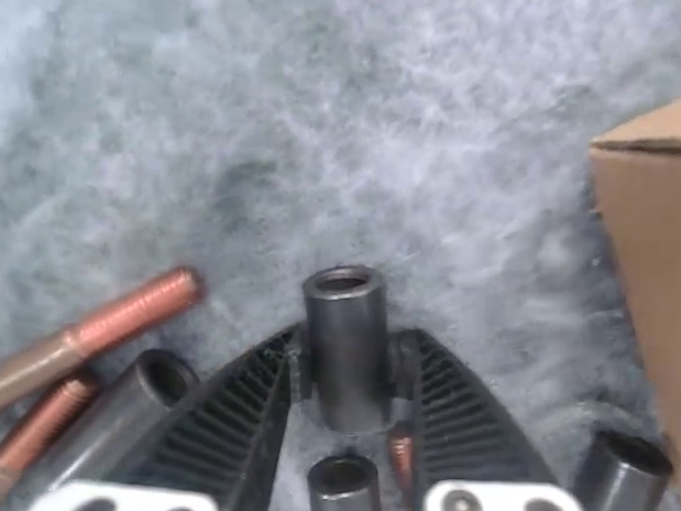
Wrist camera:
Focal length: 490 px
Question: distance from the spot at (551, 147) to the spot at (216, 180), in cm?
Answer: They're about 7.8 centimetres apart.

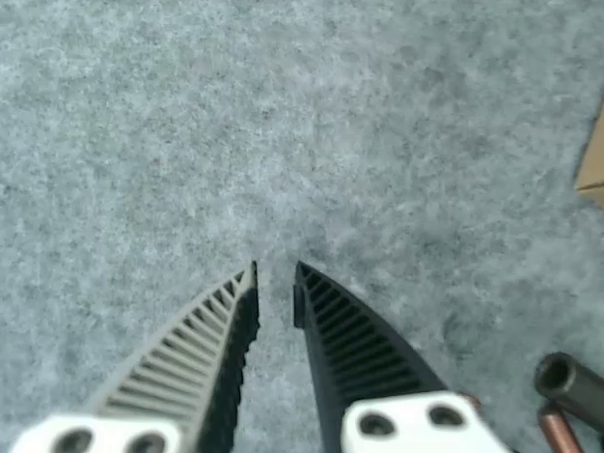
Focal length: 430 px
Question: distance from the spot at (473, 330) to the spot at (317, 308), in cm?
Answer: They're about 7.4 centimetres apart.

